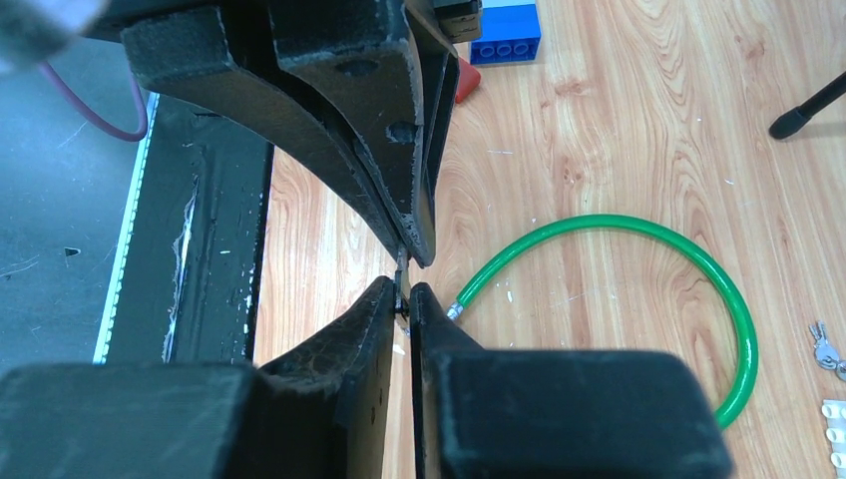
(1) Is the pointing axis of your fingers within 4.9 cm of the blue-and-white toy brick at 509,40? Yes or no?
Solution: No
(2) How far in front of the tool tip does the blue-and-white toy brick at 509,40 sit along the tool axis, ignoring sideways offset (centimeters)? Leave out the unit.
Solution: 31.3
